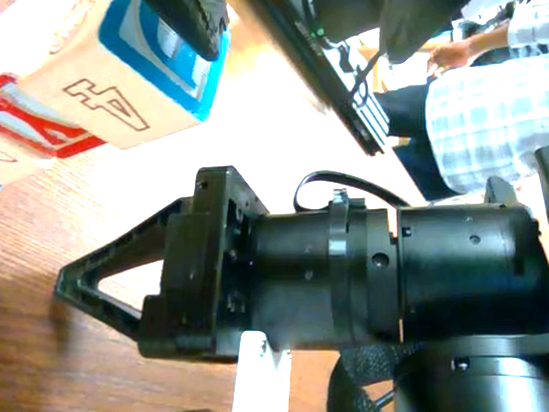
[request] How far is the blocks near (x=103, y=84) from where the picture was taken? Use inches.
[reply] 3.7 inches
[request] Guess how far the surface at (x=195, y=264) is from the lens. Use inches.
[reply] 5.8 inches
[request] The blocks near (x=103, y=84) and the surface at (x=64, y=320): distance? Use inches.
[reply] 6.4 inches
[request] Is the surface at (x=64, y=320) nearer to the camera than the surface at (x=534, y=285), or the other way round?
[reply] The surface at (x=534, y=285)
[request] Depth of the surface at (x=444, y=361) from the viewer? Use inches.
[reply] 4.9 inches
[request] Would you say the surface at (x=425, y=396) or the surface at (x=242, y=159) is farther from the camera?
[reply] The surface at (x=242, y=159)
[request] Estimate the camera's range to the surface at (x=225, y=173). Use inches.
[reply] 6.1 inches
